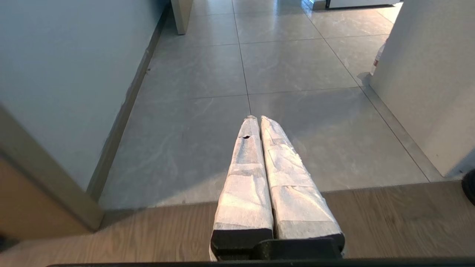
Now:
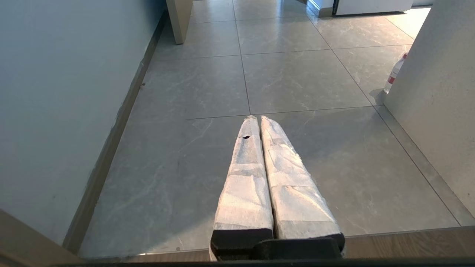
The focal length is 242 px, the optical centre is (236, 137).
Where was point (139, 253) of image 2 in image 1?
[150, 206]
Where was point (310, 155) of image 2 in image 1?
[301, 127]
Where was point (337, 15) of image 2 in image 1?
[330, 8]
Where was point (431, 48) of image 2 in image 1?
[407, 29]
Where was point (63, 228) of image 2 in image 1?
[84, 183]
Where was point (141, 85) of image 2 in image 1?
[146, 70]
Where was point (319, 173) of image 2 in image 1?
[309, 142]
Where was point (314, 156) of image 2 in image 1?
[304, 128]
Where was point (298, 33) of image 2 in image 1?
[293, 24]
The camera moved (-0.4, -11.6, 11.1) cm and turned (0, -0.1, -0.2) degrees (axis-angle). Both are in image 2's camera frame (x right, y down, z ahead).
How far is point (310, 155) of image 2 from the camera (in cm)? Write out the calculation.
Same point in image 1: (301, 127)
Lens distortion: small
Without the rotation = (301, 127) rotated by (0, 0.1, 0.2) degrees = (301, 127)
Parallax in y = 127 - 155 = -28 px
Pixels from centre = 127 - 137 = -10 px
Depth = (focal length × move down - pixels from centre × move ahead) / parallax = (242 × (-11.6) - (-10) × 11.1) / (-28) = (-2807.2 - (-111)) / (-28) = -2696.2 / (-28) = 96.3 cm
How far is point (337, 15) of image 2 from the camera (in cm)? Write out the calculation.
Same point in image 1: (330, 8)
Lens distortion: small
Without the rotation = (330, 8) rotated by (0, 0.1, 0.2) degrees = (331, 8)
Parallax in y = 8 - 15 = -7 px, too small to triangulate
Depth ≈ 202.2 cm
